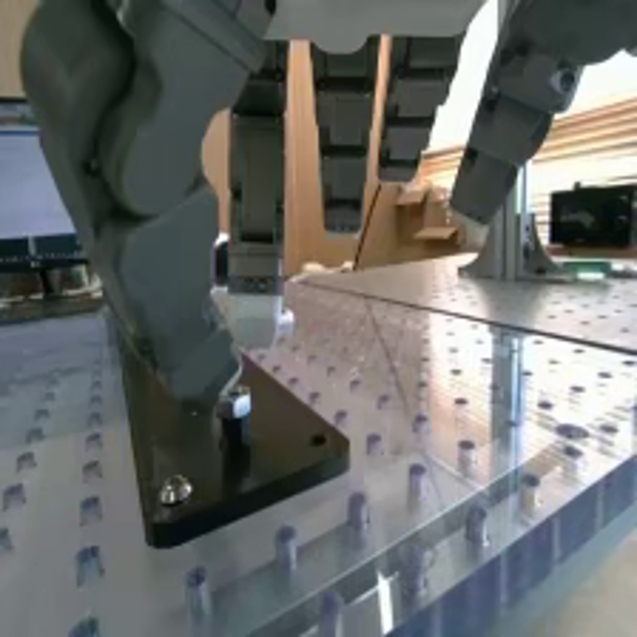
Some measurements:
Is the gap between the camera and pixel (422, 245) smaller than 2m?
no

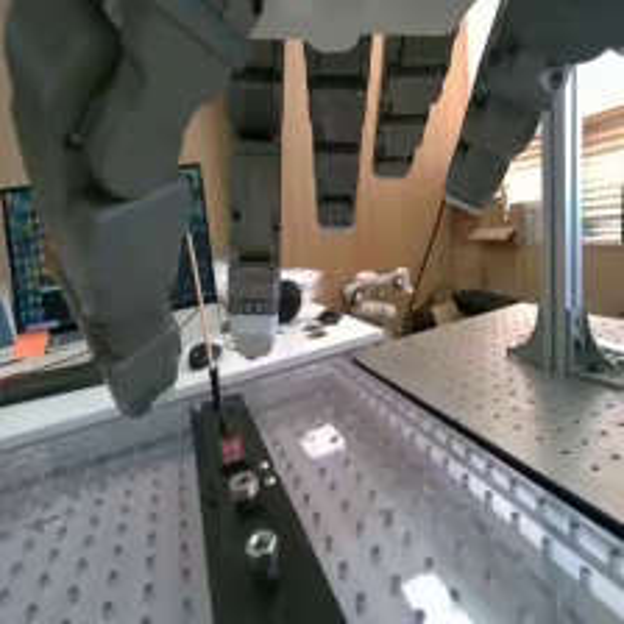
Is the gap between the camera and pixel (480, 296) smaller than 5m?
yes

